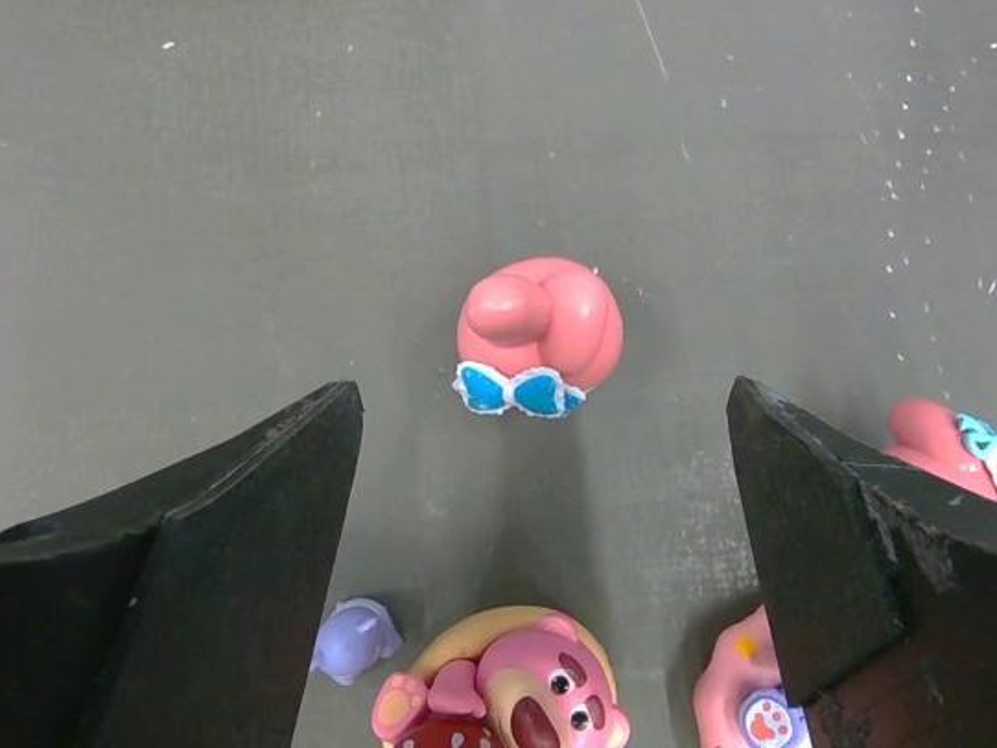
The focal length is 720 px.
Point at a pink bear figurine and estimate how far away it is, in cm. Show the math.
Location: (537, 684)
Endpoints: (387, 680), (609, 680)
Apparent span = 609 − 387 = 222 px
Actual span ≈ 5.5 cm
Depth = focal length × actual span / apparent span = 720 × 5.5 / 222 = 17.8 cm
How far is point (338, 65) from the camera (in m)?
0.25
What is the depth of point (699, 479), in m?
0.22
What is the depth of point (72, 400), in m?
0.22
